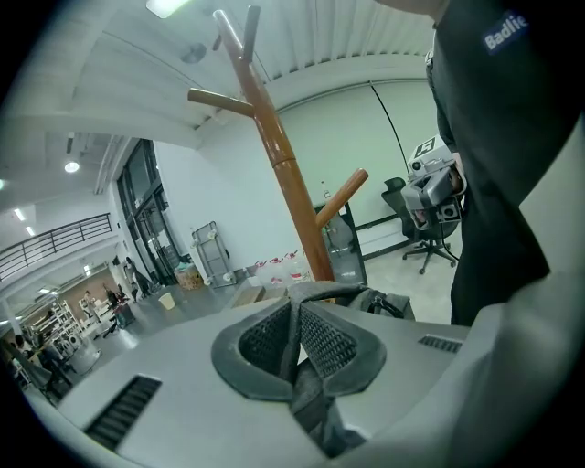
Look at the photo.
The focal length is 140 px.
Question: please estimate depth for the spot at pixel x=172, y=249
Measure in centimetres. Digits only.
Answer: 278.3

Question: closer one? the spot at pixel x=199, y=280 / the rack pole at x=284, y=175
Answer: rack pole at x=284, y=175

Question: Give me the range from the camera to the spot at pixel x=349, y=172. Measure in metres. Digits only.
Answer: 1.801

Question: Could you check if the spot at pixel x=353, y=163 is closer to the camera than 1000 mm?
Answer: No.

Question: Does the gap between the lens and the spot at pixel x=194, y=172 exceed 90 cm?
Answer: Yes.

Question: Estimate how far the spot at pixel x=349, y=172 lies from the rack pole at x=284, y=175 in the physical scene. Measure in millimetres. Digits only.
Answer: 1998

